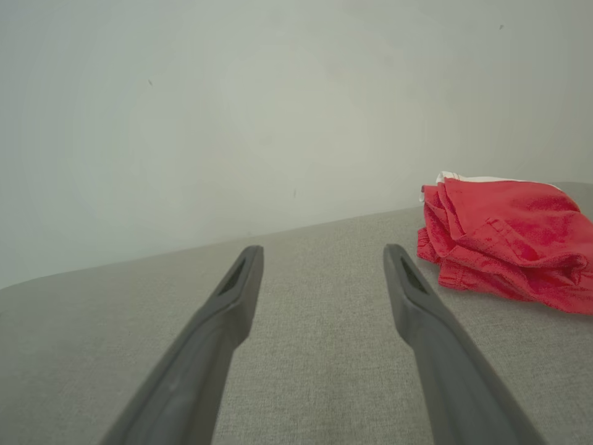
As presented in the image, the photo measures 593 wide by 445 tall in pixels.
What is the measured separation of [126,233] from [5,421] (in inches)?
16.95

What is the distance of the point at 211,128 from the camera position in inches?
20.60

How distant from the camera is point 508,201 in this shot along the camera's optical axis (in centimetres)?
24.7

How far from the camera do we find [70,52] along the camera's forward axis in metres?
0.503

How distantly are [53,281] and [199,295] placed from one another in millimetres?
314

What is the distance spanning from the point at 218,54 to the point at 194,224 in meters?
0.305

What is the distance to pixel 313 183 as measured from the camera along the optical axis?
1.777ft

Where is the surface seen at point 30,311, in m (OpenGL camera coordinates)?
(-0.332, -0.112, -0.404)

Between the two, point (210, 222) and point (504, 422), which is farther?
point (210, 222)

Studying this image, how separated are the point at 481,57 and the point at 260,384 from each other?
0.503 metres

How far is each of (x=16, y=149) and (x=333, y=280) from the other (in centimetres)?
66.2

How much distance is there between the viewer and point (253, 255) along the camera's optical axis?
0.100 metres

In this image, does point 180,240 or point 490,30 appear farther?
point 180,240

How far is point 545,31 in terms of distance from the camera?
378 mm

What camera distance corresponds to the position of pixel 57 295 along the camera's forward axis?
42.9 cm

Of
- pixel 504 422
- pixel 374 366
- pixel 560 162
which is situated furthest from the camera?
pixel 560 162

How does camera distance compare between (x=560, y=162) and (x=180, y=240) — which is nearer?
(x=560, y=162)

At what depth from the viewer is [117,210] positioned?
62.3 cm

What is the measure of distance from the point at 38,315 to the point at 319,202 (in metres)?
0.417

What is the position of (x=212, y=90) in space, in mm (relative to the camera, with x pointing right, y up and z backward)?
(-133, 210, -495)

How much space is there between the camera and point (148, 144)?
553 millimetres

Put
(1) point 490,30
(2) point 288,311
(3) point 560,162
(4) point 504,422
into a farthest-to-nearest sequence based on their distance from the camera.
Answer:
1. (3) point 560,162
2. (1) point 490,30
3. (2) point 288,311
4. (4) point 504,422

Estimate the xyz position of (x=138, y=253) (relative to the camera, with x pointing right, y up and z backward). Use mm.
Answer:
(-326, -63, -664)
